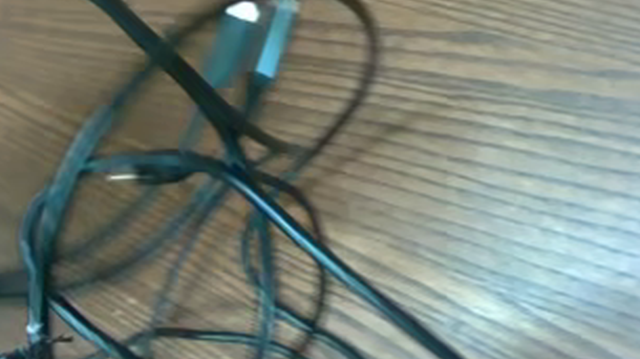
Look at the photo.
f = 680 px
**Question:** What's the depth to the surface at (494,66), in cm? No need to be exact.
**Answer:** 34 centimetres

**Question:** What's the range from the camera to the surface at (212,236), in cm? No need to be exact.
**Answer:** 38 centimetres

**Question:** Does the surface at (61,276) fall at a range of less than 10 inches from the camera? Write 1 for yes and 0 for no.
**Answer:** 0

